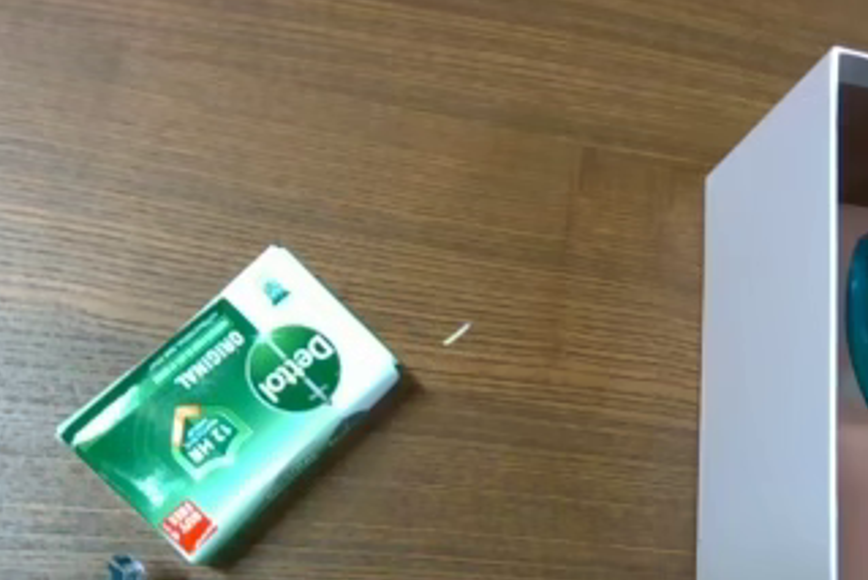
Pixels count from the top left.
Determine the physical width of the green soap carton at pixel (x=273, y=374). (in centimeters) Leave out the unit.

5.4

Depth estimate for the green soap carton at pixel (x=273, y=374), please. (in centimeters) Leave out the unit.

26.7

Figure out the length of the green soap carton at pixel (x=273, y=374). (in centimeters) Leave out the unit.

8.4

